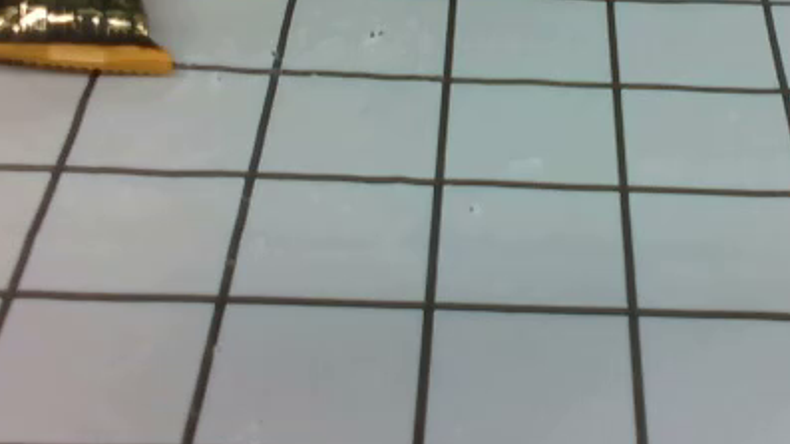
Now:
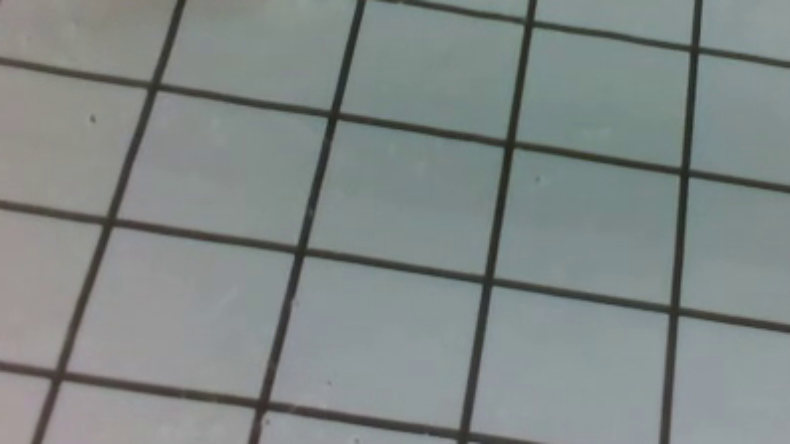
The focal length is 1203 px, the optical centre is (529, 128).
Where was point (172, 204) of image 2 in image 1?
[79, 270]
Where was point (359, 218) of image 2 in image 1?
[285, 266]
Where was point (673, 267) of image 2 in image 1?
[625, 273]
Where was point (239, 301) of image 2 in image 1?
[156, 354]
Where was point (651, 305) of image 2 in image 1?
[607, 309]
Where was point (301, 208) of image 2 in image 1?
[220, 260]
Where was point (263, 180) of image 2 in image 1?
[178, 239]
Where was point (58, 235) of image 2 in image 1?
out of view
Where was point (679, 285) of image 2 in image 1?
[634, 291]
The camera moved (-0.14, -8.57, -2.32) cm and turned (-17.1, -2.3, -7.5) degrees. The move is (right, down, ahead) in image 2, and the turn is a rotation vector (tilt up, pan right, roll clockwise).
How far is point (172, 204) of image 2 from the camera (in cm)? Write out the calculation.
Same point in image 1: (79, 270)
Lens distortion: small
Corrected for the turn = (79, 270) rotated by (17.1, 2.3, 7.5) degrees = (135, -148)
Disparity in y = -148 - 204 = -352 px
Pixels from centre = -148 - 128 = -276 px
Depth = (focal length * move down - pixels from centre * move ahead) / disparity = (1203 * (-8.57) - (-276) * (-2.32)) / (-352) = (-10309.71 - 640.32) / (-352) = -10950.03 / (-352) = 31.1 cm
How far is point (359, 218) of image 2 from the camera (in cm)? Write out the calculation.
Same point in image 1: (285, 266)
Lens distortion: small
Corrected for the turn = (285, 266) rotated by (17.1, 2.3, 7.5) degrees = (340, -125)
Disparity in y = -125 - 218 = -343 px
Pixels from centre = -125 - 128 = -253 px
Depth = (focal length * move down - pixels from centre * move ahead) / disparity = (1203 * (-8.57) - (-253) * (-2.32)) / (-343) = (-10309.71 - 586.96) / (-343) = -10896.67 / (-343) = 31.8 cm
